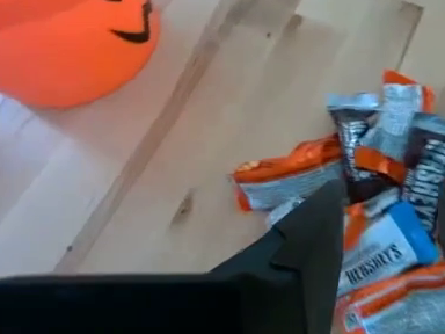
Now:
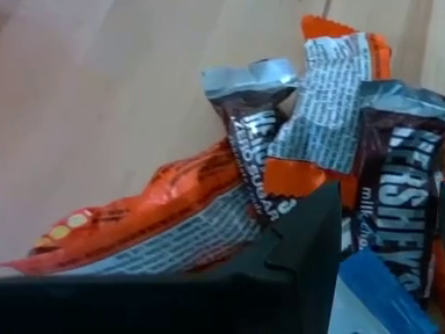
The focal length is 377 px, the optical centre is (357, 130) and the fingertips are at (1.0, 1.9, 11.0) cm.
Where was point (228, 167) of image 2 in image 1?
[337, 148]
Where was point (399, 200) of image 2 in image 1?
[427, 178]
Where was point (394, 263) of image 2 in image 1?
[420, 212]
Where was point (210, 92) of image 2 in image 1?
[329, 106]
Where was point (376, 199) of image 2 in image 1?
[414, 176]
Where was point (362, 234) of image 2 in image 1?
[404, 194]
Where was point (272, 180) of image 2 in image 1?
[359, 158]
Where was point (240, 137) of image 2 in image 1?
[345, 133]
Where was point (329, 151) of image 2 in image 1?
[393, 147]
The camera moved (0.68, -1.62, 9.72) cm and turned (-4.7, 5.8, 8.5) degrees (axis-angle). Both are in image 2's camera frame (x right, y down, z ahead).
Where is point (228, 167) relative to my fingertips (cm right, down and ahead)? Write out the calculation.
Same point in image 1: (337, 148)
Lens distortion: small
Without the rotation = (337, 148) rotated by (4.7, -5.8, -8.5) degrees = (299, 123)
Parallax in x = 299 - 228 = 71 px
Pixels from centre = 299 - 357 = -58 px
Depth = (focal length * move right - pixels from centre * move ahead) / parallax = (377 * 0.68 - (-58) * 9.72) / 71 = (256.36 - (-563.76)) / 71 = 820.12 / 71 = 11.6 cm
Right of the camera = (x - centre x) * depth / focal length = (228 - 357) * 11.6 / 377 = -4.0 cm
Down from the camera = (y - centre y) * depth / focal length = (167 - 130) * 11.6 / 377 = 1.1 cm
Offset = (right, down, depth) - fingertips = (-4.0, 1.1, 11.6) - (1.0, 1.9, 11.0) = (-5.0, -0.8, 0.6) cm
Would closing now pinch that exact spot? maybe
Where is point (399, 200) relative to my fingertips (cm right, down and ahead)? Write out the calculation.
Same point in image 1: (427, 178)
Lens distortion: small
Without the rotation = (427, 178) rotated by (4.7, -5.8, -8.5) degrees = (392, 139)
Parallax in y = 139 - 200 = -61 px
Pixels from centre = 139 - 130 = 9 px
Depth = (focal length * move down - pixels from centre * move ahead) / parallax = (377 * (-1.62) - 9 * 9.72) / (-61) = (-610.74 - 87.48) / (-61) = -698.22 / (-61) = 11.4 cm
Right of the camera = (x - centre x) * depth / focal length = (399 - 357) * 11.4 / 377 = 1.3 cm
Down from the camera = (y - centre y) * depth / focal length = (200 - 130) * 11.4 / 377 = 2.1 cm
Offset = (right, down, depth) - fingertips = (1.3, 2.1, 11.4) - (1.0, 1.9, 11.0) = (0.3, 0.2, 0.4) cm
Would closing now pinch that exact spot? yes
